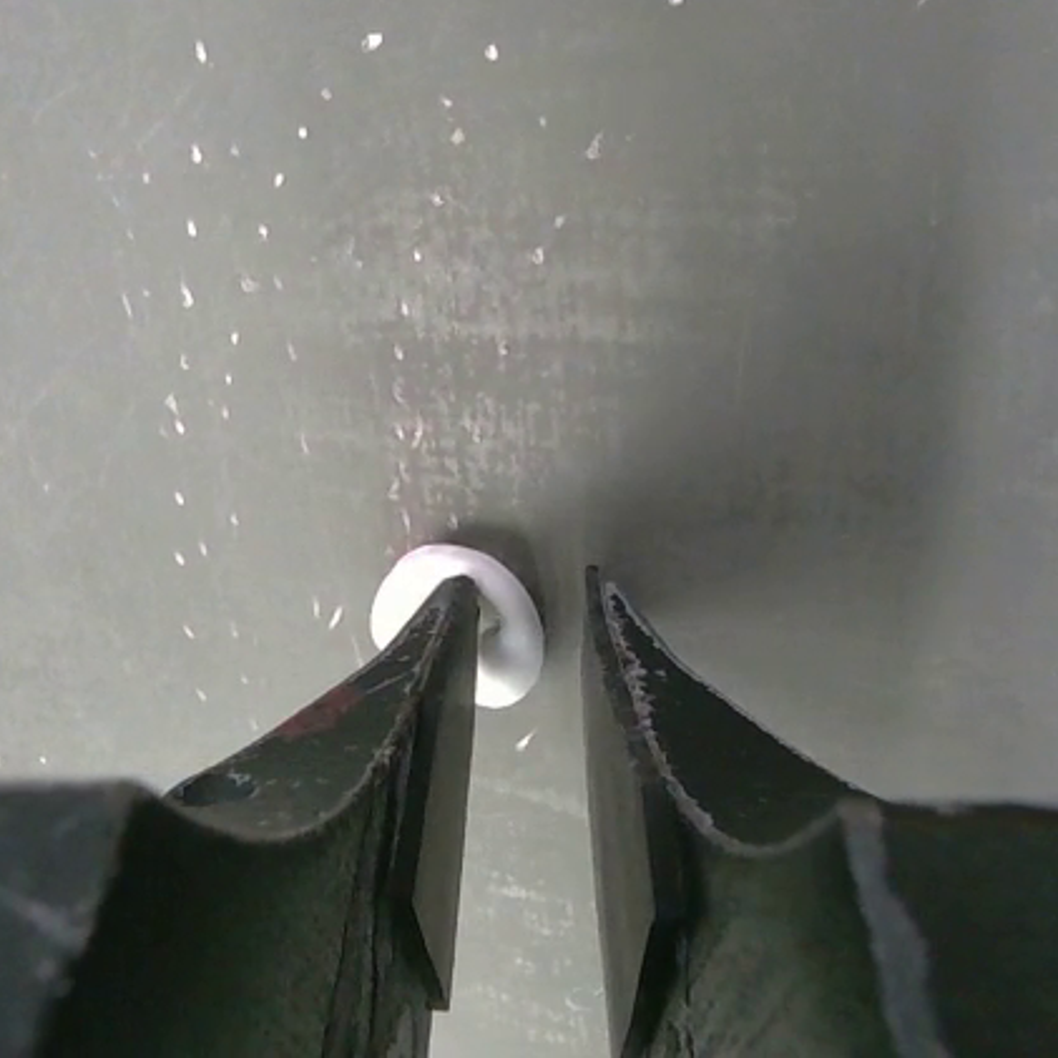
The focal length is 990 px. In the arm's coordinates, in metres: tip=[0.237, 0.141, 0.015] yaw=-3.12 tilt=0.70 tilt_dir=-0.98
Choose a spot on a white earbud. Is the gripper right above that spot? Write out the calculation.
White earbud: at (513, 644)
Going straight down, the gripper lands at: (545, 583)
Gap right in the image ≈ -0.004 m
Gap up in the image ≈ -0.009 m
Image right, in the arm's axes = (cos(yaw), sin(yaw)) = (cos(-3.12), sin(-3.12)) = (-1.000, -0.022)
Image up, in the arm's axes = (-sin(yaw), cos(yaw)) = (0.022, -1.000)
Move = gap right * image right + gap up * image up = -0.004 * (-1.000, -0.022) + (-0.009) * (0.022, -1.000) = (0.004, 0.009) m
Goal = tip + move = (0.237, 0.141) + (0.004, 0.009) = (0.241, 0.150) m
Length of the move = sqrt(0.004^2 + 0.009^2) = 0.010 m
Lined up (within 0.02 m)? 0.010 < 0.02, so yes
